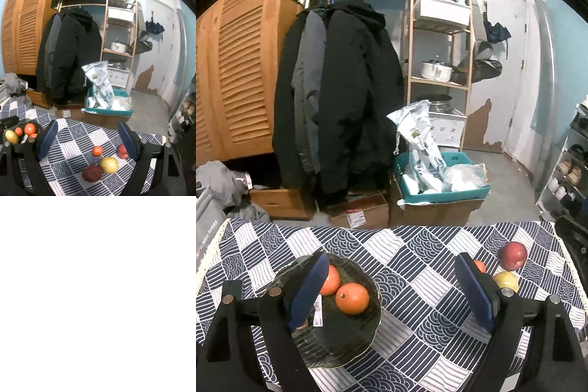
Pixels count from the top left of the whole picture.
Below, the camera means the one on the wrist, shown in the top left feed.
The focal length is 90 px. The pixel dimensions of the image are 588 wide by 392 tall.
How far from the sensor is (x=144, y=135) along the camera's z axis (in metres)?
0.438

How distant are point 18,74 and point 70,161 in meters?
1.129

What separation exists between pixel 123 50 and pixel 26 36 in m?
0.927

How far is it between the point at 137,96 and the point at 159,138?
48.88 inches

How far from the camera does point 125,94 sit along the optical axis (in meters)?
0.822

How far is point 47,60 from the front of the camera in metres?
0.584

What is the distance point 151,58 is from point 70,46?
4.798ft

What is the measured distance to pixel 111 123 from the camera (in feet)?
2.327

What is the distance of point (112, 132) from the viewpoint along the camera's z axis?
0.435m

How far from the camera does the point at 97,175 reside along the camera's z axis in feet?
0.779

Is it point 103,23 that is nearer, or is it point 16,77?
point 16,77

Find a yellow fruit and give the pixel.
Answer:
[11,137]

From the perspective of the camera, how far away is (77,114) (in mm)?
855

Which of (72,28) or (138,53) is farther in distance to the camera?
(138,53)

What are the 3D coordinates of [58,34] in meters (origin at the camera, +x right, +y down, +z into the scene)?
(-0.277, -0.468, 0.516)

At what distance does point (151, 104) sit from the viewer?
4.704 feet

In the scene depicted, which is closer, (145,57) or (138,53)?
(138,53)

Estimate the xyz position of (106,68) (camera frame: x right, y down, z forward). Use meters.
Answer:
(0.074, -0.236, 0.710)
